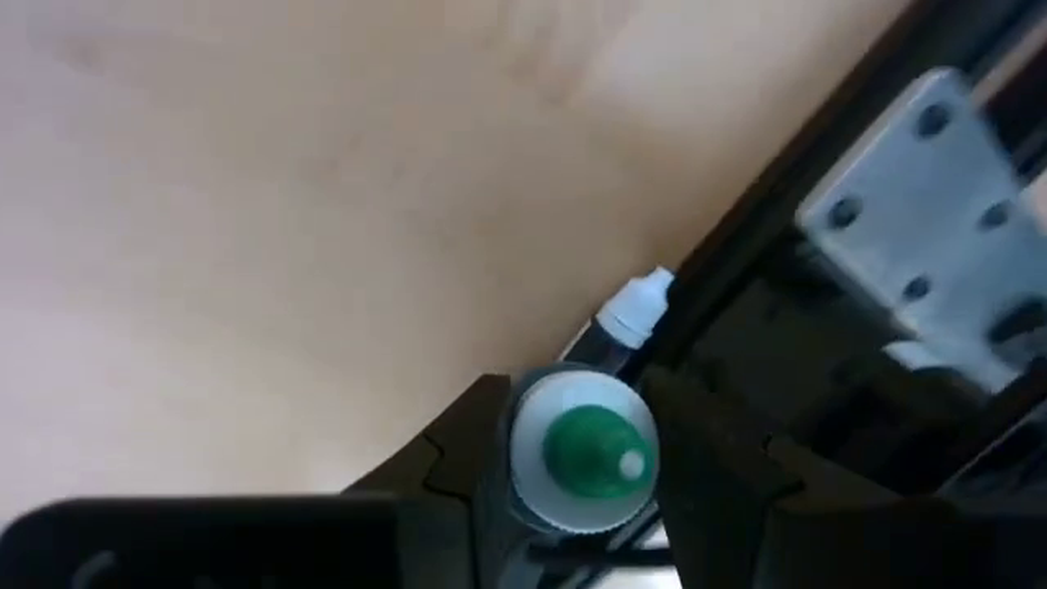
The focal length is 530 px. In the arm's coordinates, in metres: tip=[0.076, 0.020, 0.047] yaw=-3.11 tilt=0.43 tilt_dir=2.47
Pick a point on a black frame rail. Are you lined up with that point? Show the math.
Black frame rail: at (707, 275)
Where the gripper would land: (501, 253)
Error right in the picture: about 0.063 m
Error up in the picture: about -0.013 m
Picture right, in the arm's axes = (cos(yaw), sin(yaw)) = (cos(-3.11), sin(-3.11)) = (-1.000, -0.032)
Picture up, in the arm's axes = (-sin(yaw), cos(yaw)) = (0.032, -1.000)
Move = error right * picture right + error up * picture up = 0.063 * (-1.000, -0.032) + (-0.013) * (0.032, -1.000) = (-0.063, 0.011) m
New position = tip + move = (0.076, 0.020) + (-0.063, 0.011) = (0.013, 0.031) m
Length of the move = sqrt((-0.063)^2 + 0.011^2) = 0.064 m
Lined up (within 0.02 m)? 0.064 >= 0.02, so no
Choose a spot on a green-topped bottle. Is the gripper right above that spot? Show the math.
Green-topped bottle: at (583, 449)
Where the gripper would land: (501, 253)
Error right in the picture: about -0.011 m (as if seen from straight overhead; perspective puts the point's pixel right of the landing spot)
Error up in the picture: about 0.012 m (as if seen from straight overhead; perspective puts the point's pixel below the landing spot)
Picture right, in the arm's axes = (cos(yaw), sin(yaw)) = (cos(-3.11), sin(-3.11)) = (-1.000, -0.032)
Picture up, in the arm's axes = (-sin(yaw), cos(yaw)) = (0.032, -1.000)
Move = error right * picture right + error up * picture up = -0.011 * (-1.000, -0.032) + 0.012 * (0.032, -1.000) = (0.011, -0.012) m
New position = tip + move = (0.076, 0.020) + (0.011, -0.012) = (0.087, 0.008) m
Length of the move = sqrt(0.011^2 + (-0.012)^2) = 0.016 m
Lined up (within 0.02 m)? 0.016 < 0.02, so yes
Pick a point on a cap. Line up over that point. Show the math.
Cap: at (532, 475)
Where the gripper would land: (501, 253)
Error right in the picture: about -0.019 m (as if seen from straight overhead; perspective puts the point's pixel right of the landing spot)
Error up in the picture: about 0.009 m (as if seen from straight overhead; perspective puts the point's pixel below the landing spot)
Picture right, in the arm's axes = (cos(yaw), sin(yaw)) = (cos(-3.11), sin(-3.11)) = (-1.000, -0.032)
Picture up, in the arm's axes = (-sin(yaw), cos(yaw)) = (0.032, -1.000)
Move = error right * picture right + error up * picture up = -0.019 * (-1.000, -0.032) + 0.009 * (0.032, -1.000) = (0.019, -0.008) m
New position = tip + move = (0.076, 0.020) + (0.019, -0.008) = (0.095, 0.012) m
Length of the move = sqrt(0.019^2 + (-0.008)^2) = 0.021 m
Lined up before moving (within 0.02 m)? 0.021 >= 0.02, so no
